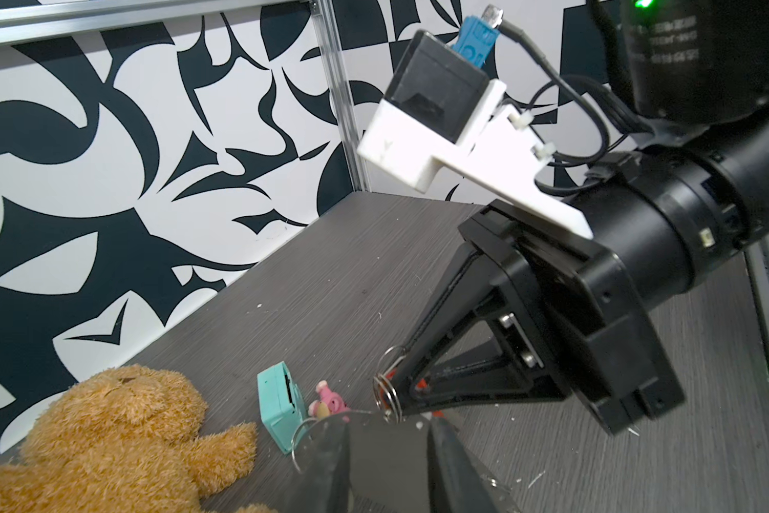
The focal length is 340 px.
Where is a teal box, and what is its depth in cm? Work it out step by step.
Position in the image: (279, 394)
Edge pixels: (263, 371), (294, 433)
Apparent size = sqrt((294 - 263)**2 + (433 - 371)**2) = 69 px
True size ~ 6.6 cm
Depth = focal length * true size / apparent size = 340 * 6.6 / 69 = 32.5 cm
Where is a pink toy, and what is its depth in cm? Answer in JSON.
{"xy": [330, 399], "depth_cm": 35.0}
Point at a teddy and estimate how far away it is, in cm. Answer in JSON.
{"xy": [115, 473], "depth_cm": 27.2}
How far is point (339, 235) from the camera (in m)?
0.710
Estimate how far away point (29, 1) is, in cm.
41.4
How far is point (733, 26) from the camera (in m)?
0.103
